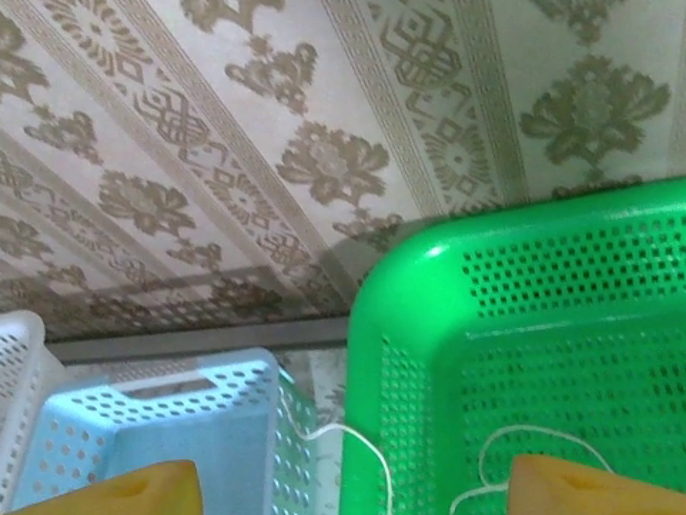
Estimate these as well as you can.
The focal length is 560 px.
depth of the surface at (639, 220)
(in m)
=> Roughly 0.313 metres from the viewpoint.
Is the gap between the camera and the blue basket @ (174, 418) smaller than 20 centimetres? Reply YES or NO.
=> NO
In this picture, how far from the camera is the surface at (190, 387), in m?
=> Roughly 0.419 metres from the viewpoint.
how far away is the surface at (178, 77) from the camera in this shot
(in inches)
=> I'd say 11.2 inches.
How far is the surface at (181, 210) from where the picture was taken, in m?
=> Estimated at 0.383 metres.
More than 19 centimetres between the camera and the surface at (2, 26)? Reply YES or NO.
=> YES
